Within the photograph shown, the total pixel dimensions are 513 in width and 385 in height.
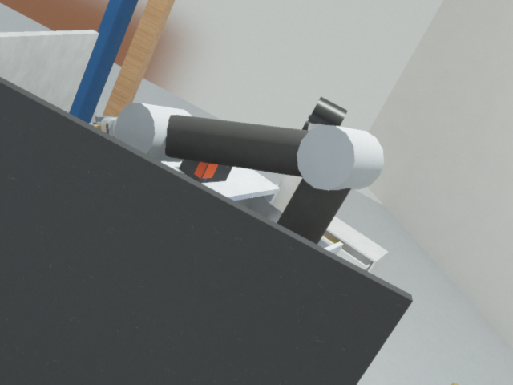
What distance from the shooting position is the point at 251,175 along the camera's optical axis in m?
1.58

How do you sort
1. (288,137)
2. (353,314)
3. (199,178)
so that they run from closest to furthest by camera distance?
(353,314)
(288,137)
(199,178)

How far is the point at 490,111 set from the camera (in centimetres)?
505.3

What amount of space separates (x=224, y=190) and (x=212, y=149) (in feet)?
1.49

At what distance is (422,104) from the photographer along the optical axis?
5954 mm

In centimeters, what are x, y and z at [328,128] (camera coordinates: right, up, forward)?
(10.6, 9.4, 85.3)

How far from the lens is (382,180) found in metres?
6.15

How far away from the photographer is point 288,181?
1620mm

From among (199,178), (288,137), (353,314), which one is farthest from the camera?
(199,178)

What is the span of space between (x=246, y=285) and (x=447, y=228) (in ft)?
15.00

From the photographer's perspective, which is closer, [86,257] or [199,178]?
[86,257]

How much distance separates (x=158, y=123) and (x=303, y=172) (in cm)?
25.6

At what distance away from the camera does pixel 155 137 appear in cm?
94.5

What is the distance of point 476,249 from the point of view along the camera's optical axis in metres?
4.72

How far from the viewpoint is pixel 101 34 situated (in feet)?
12.25

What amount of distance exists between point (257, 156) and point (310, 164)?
9.0cm

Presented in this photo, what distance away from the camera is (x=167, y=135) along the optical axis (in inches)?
37.89

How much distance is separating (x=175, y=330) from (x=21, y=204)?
0.30 metres

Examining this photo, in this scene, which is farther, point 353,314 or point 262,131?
point 262,131

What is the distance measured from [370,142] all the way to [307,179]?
115 mm

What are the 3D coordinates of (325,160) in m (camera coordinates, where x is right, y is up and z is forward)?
(0.101, 0.048, 0.856)

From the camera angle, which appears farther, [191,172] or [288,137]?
[191,172]

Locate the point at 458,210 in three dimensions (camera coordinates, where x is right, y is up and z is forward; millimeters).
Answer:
(1757, -157, 5030)
